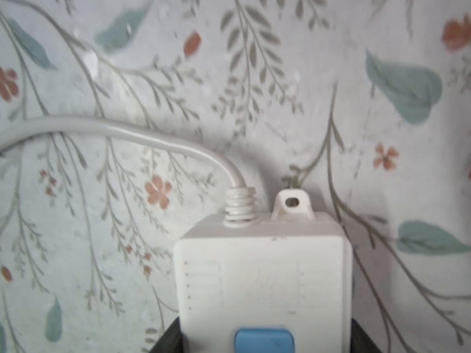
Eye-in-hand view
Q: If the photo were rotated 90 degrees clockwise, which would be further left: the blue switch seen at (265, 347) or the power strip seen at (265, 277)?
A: the blue switch
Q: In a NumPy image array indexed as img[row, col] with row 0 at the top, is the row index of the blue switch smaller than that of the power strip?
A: no
